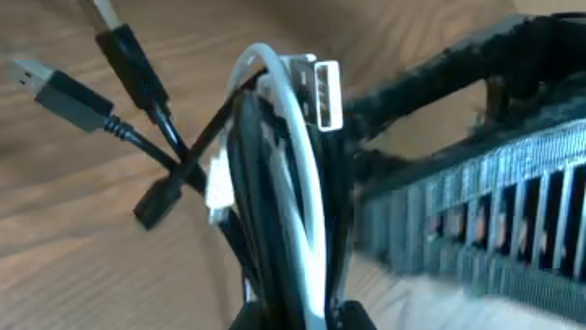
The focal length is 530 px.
[request] I'd like the distance from the camera to the spot at (481, 75). Give it in mm. No need to be exact. Leave out the unit.
[reply] 151
[request] How far does the camera sit from the spot at (135, 179)? Give it in mm. No need to be exact. Leave out the unit.
[reply] 304
[request] How far do you reckon the spot at (517, 215) is from the spot at (153, 0)? Give it in mm. No need to be exact. Leave out the unit.
[reply] 292
[request] what is distance of the spot at (551, 109) to the camera
Give it in mm. No need to be exact. Leave out the unit.
[reply] 105
[request] the depth at the spot at (479, 221)? Give it in mm. No need to be exact. Leave out the unit.
[reply] 103
[request] Which of these is closer to the viewer: the spot at (179, 223) or the spot at (517, 215)?
[reply] spot at (517, 215)
[request] At what distance from the camera does the spot at (153, 0) appear? Give it in mm. No need to be exact. Leave out the unit.
[reply] 336
